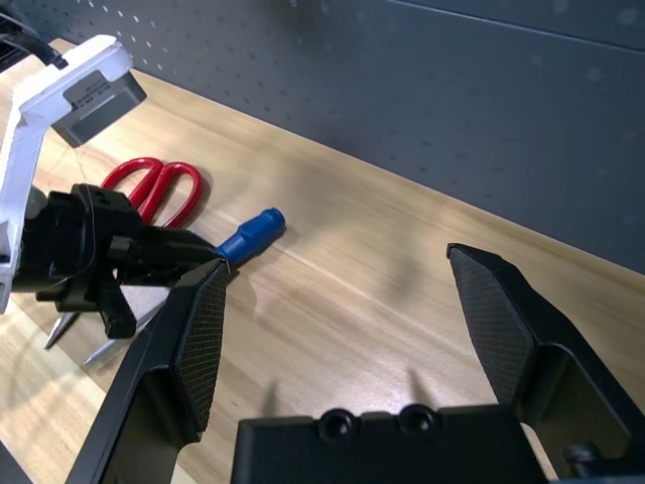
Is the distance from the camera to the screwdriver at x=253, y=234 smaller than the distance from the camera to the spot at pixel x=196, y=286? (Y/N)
N
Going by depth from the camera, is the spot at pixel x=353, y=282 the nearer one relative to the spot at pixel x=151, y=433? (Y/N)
N
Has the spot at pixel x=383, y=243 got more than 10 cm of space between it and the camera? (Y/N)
Y
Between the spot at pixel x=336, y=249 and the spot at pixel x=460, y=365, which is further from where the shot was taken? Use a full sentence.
Between the spot at pixel x=460, y=365 and the spot at pixel x=336, y=249, the one lying at greater depth is the spot at pixel x=336, y=249.
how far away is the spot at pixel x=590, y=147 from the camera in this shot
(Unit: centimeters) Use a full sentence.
The image puts the spot at pixel x=590, y=147 at a depth of 23.3 cm.
